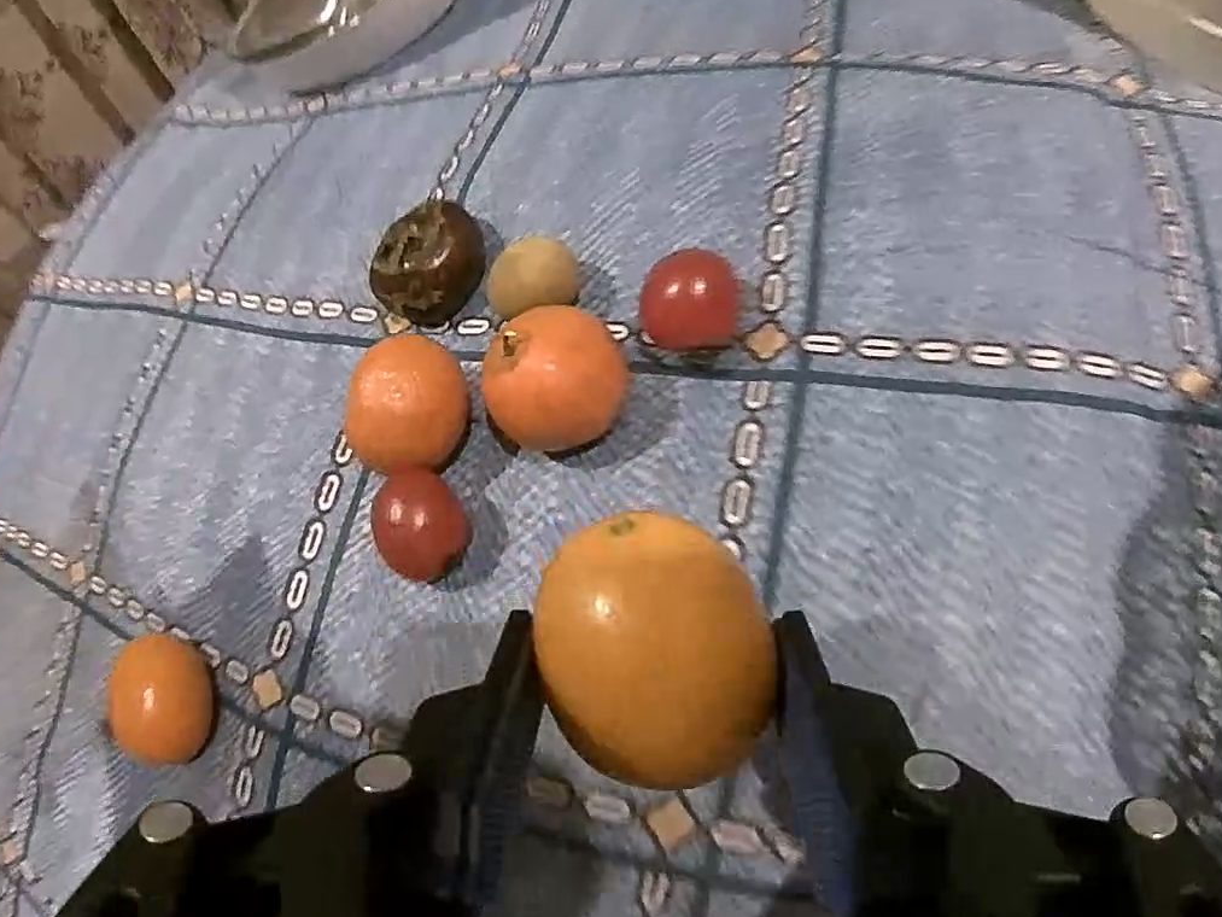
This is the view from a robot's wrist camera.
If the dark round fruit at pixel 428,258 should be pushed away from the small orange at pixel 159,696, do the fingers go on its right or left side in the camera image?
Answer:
left
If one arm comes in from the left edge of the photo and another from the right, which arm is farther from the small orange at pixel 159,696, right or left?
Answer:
right
